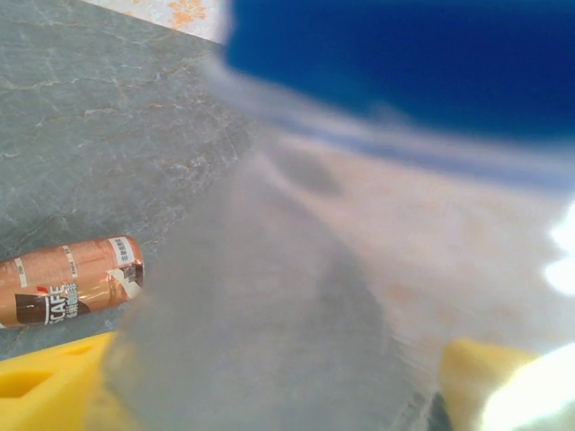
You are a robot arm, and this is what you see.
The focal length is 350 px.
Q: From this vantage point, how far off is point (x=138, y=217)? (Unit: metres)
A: 0.380
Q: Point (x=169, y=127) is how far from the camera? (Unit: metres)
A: 0.452
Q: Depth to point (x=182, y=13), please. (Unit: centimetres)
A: 50.3
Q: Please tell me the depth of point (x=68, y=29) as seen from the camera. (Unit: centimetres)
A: 39.4
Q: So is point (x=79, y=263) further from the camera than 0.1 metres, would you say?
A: Yep
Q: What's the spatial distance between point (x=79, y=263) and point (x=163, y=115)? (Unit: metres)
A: 0.248
